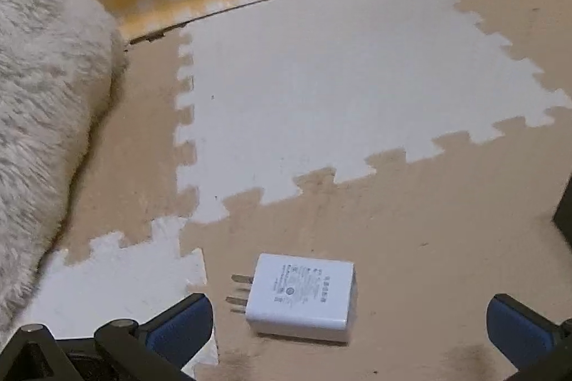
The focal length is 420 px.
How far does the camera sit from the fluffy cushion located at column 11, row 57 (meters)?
0.198 meters

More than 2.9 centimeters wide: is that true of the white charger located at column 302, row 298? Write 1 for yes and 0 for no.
1

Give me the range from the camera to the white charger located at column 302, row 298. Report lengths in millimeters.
183 millimeters

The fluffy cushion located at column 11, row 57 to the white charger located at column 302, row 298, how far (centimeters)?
25.0 centimeters

